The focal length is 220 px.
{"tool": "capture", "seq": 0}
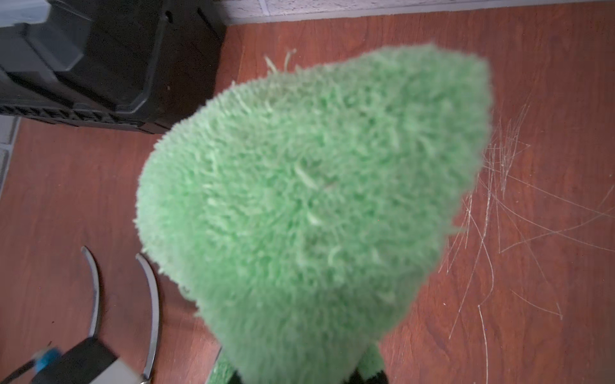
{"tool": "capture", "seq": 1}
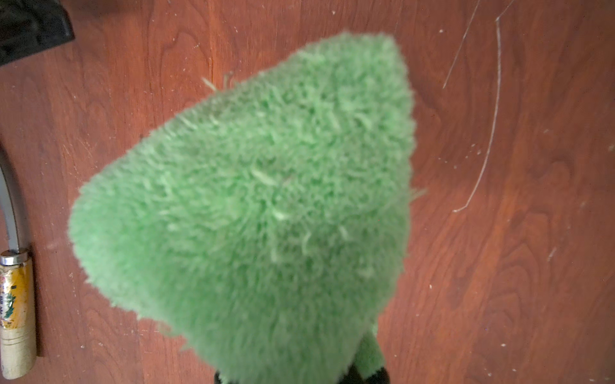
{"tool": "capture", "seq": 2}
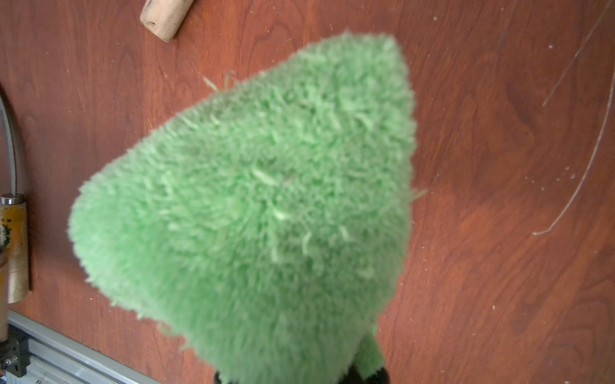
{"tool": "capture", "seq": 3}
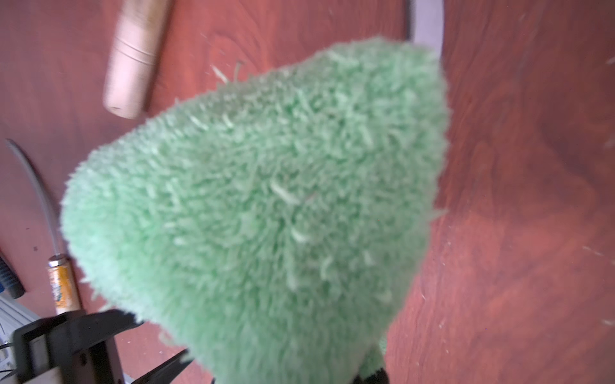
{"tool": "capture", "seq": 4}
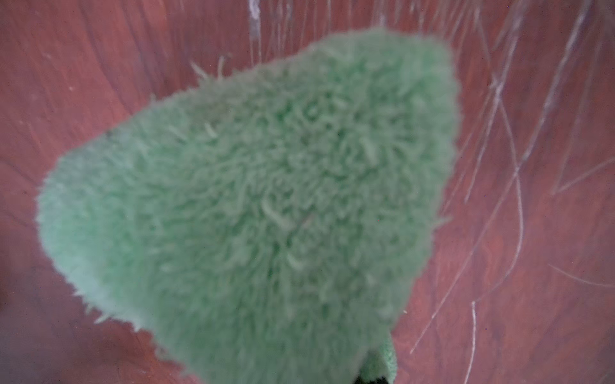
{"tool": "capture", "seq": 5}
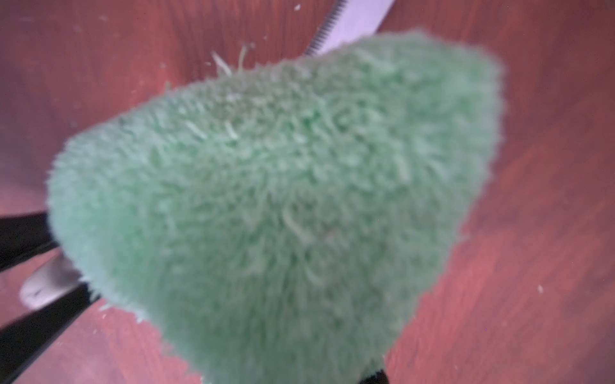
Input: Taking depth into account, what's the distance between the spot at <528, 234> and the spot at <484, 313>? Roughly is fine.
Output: It's about 5 cm.
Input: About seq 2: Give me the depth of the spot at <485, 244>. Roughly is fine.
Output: Close to 16 cm.
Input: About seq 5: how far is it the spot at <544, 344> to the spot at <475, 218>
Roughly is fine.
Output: It's about 9 cm.
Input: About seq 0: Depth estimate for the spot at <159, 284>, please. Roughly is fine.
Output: It's about 33 cm away.
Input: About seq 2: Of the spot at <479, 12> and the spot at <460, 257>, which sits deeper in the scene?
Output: The spot at <460, 257>, I'd say.
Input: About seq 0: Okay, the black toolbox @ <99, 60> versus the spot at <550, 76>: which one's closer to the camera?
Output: The black toolbox @ <99, 60> is closest.
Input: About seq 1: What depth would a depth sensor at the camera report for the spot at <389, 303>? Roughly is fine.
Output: The spot at <389, 303> sits about 18 cm away.
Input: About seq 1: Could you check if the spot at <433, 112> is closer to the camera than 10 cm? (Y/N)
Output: N
